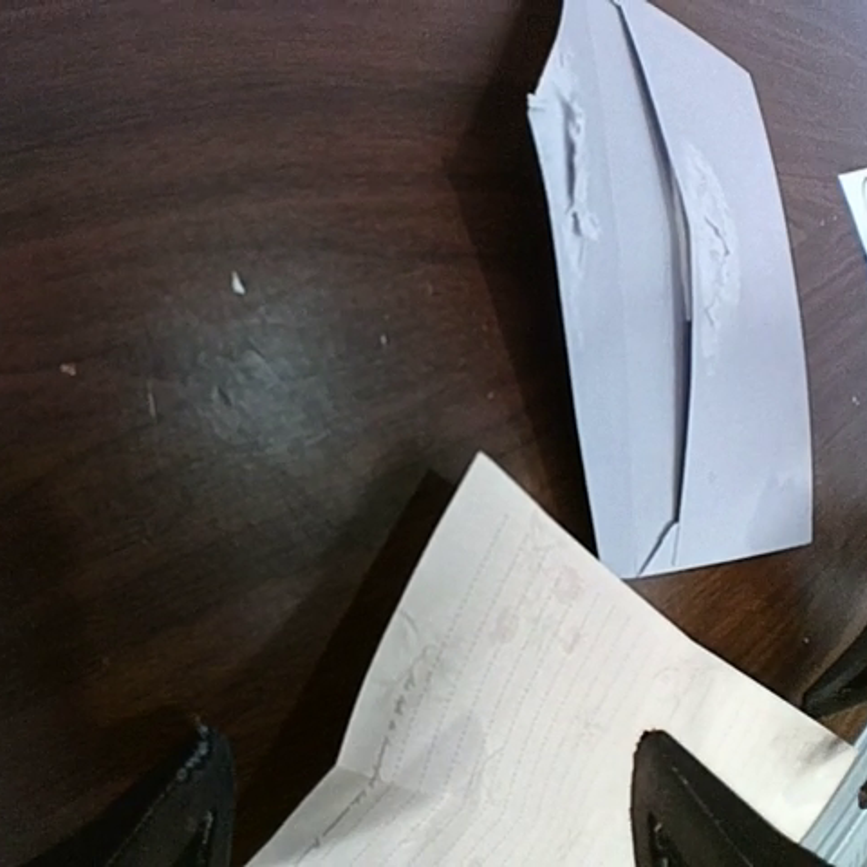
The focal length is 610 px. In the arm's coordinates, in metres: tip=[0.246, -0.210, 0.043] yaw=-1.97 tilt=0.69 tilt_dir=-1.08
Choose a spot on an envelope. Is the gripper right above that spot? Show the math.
Envelope: pixel (683, 326)
Where the gripper would land: (363, 712)
Offset right in the picture ~ 0.107 m
Offset up in the picture ~ 0.102 m
Picture right, in the arm's axes = (cos(yaw), sin(yaw)) = (cos(-1.97), sin(-1.97)) = (-0.389, -0.921)
Picture up, in the arm's axes = (-sin(yaw), cos(yaw)) = (0.921, -0.389)
Move = offset right * picture right + offset up * picture up = 0.107 * (-0.389, -0.921) + 0.102 * (0.921, -0.389) = (0.052, -0.138) m
Goal = tip + move = (0.246, -0.210) + (0.052, -0.138) = (0.298, -0.348) m
Distance to move = sqrt(0.052**2 + (-0.138)**2) = 0.147 m
Lined up (within 0.02 m)? 0.147 >= 0.02, so no
